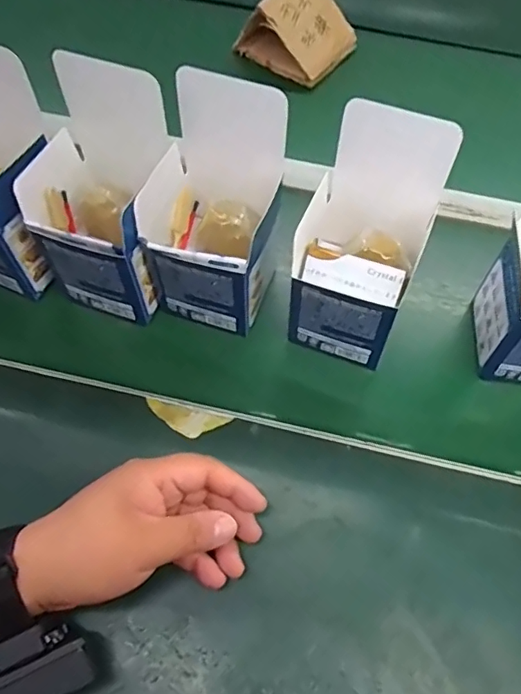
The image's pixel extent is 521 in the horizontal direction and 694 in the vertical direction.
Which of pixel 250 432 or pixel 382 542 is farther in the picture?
pixel 250 432

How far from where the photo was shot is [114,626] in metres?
0.357

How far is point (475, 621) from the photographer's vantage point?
1.187 ft

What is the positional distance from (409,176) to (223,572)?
0.301 m

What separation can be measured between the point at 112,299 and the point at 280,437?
0.597 feet

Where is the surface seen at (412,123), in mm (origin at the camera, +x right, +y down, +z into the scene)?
(100, -147, 356)

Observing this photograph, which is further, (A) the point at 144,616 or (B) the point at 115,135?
(B) the point at 115,135

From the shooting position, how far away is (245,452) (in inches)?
16.78

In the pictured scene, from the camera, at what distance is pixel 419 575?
37.6 cm

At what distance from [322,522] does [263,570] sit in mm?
54

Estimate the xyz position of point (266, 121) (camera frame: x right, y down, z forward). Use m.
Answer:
(0.005, -0.156, 0.380)

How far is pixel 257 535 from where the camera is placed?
380mm

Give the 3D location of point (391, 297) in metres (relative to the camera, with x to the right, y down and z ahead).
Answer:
(0.099, -0.037, 0.407)

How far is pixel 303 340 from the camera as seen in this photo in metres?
0.467

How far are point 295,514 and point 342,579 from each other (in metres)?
0.055

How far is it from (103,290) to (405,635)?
34.3 centimetres

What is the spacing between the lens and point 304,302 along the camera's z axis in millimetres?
424

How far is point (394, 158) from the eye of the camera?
1.246ft

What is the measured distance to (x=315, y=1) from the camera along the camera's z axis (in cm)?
62.9

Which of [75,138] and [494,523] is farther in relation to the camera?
[75,138]

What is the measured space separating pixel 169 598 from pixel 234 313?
218 millimetres
